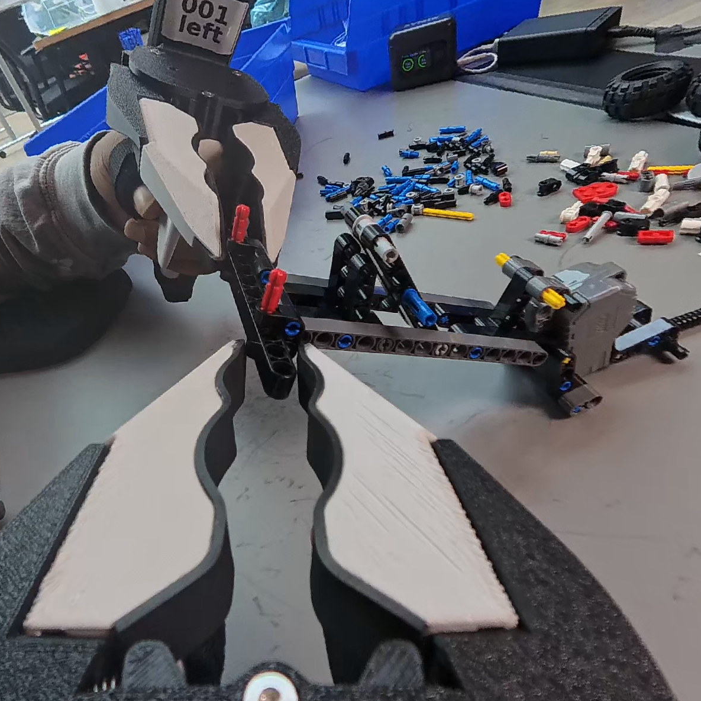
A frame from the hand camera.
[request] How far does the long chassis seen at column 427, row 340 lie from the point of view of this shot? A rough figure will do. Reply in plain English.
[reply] The long chassis seen at column 427, row 340 lies at roughly 18 centimetres from the camera.
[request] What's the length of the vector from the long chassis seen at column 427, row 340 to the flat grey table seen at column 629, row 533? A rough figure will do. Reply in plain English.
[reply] The Euclidean distance from the long chassis seen at column 427, row 340 to the flat grey table seen at column 629, row 533 measures 10 centimetres.
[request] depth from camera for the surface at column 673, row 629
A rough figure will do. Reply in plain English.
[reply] The camera sees the surface at column 673, row 629 at a depth of 16 centimetres.
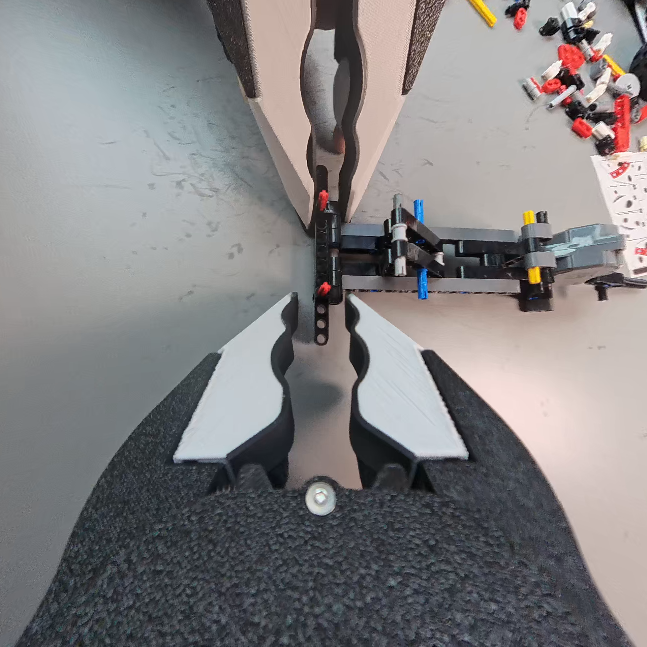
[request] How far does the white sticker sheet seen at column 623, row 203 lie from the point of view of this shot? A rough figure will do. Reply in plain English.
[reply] The white sticker sheet seen at column 623, row 203 lies at roughly 23 centimetres from the camera.
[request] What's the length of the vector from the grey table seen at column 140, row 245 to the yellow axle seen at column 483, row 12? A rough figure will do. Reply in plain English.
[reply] The Euclidean distance from the grey table seen at column 140, row 245 to the yellow axle seen at column 483, row 12 measures 31 centimetres.
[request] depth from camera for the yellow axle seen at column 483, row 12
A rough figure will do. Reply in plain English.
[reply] The camera sees the yellow axle seen at column 483, row 12 at a depth of 21 centimetres.
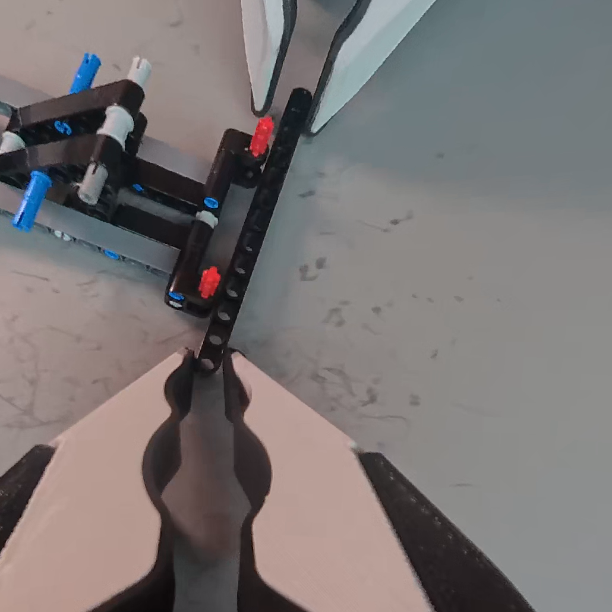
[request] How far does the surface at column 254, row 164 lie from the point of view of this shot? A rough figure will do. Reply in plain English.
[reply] The surface at column 254, row 164 lies at roughly 16 centimetres from the camera.
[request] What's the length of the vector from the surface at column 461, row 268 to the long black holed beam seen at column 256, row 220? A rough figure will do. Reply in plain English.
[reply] The Euclidean distance from the surface at column 461, row 268 to the long black holed beam seen at column 256, row 220 measures 7 centimetres.
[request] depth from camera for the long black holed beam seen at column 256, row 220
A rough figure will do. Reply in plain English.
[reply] The camera sees the long black holed beam seen at column 256, row 220 at a depth of 16 centimetres.
